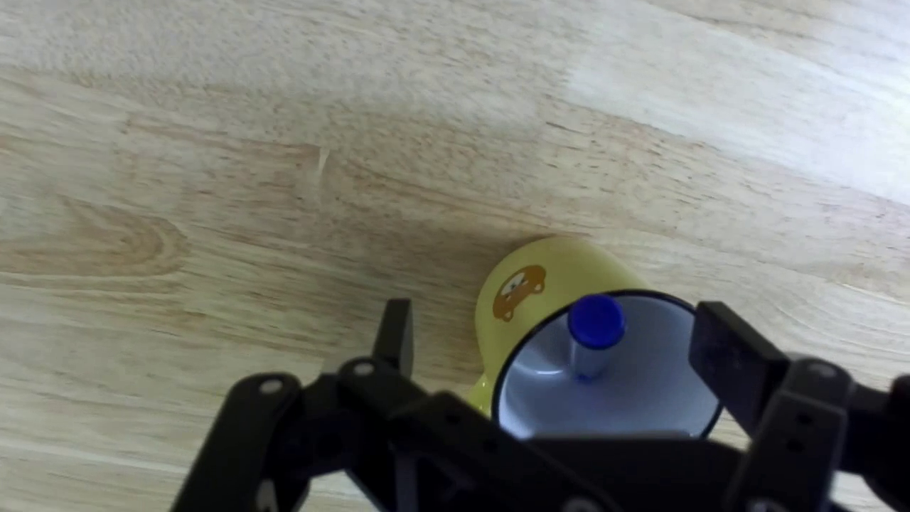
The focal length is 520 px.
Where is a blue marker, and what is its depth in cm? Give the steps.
Position in the image: (598, 323)
Opposite edges: (572, 338), (622, 335)
Size in pixels = √((622 - 572)² + (338 - 335)²) = 50 px
True size ≈ 1.7 cm
Depth = focal length × true size / size in pixels = 520 × 1.7 / 50 = 17.7 cm
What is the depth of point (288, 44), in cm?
22.5
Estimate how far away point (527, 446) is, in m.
0.083
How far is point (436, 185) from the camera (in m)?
0.254
